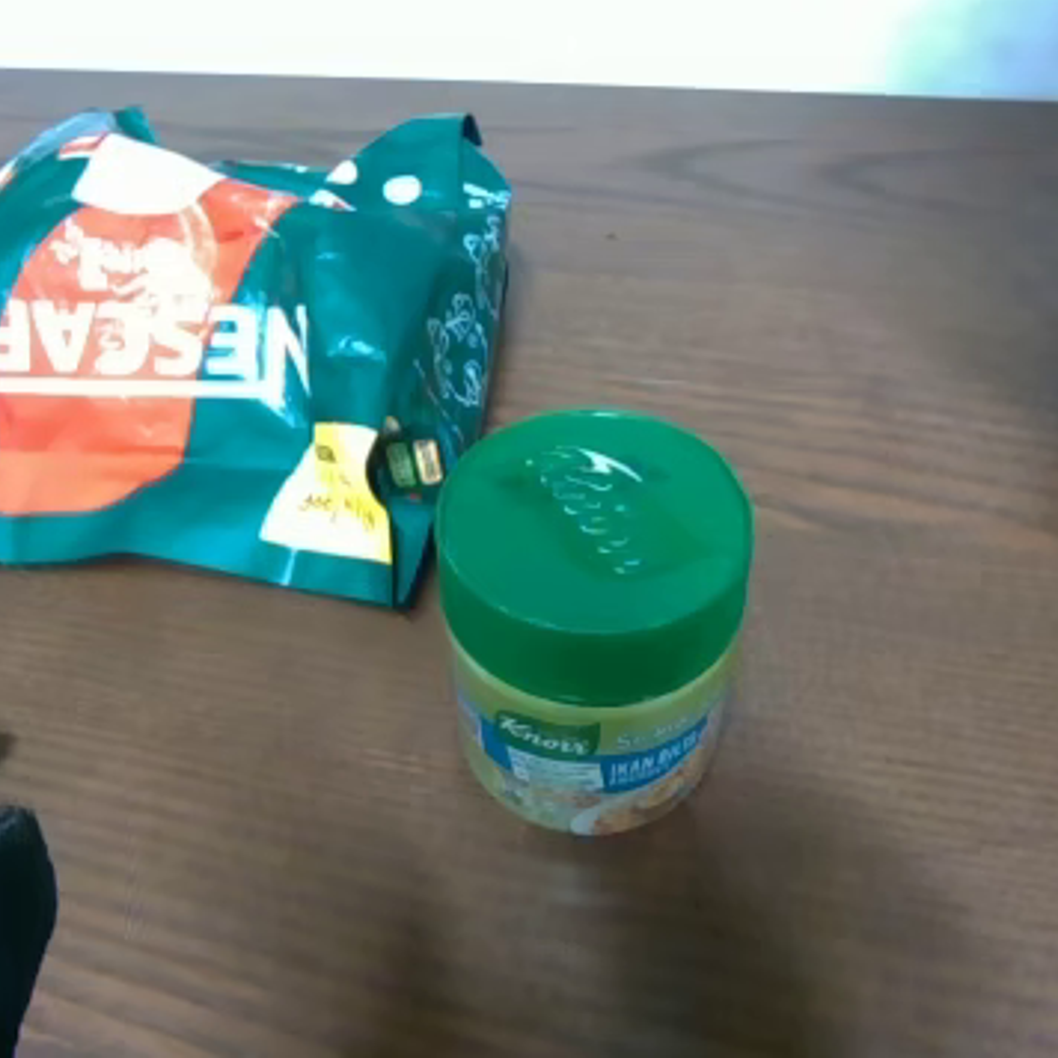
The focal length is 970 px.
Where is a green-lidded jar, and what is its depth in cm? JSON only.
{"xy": [595, 503], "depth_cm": 20.0}
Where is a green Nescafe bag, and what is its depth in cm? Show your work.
Position in the image: (158, 370)
Opposite edges: (130, 549), (172, 156)
Span in pixels = sqrt((172 - 130)**2 + (549 - 156)**2) = 395 px
True span ~ 12.2 cm
Depth = focal length * true span / span in pixels = 970 * 12.2 / 395 = 30.0 cm
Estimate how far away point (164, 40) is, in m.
0.60
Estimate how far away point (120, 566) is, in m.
0.31
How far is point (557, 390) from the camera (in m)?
0.36
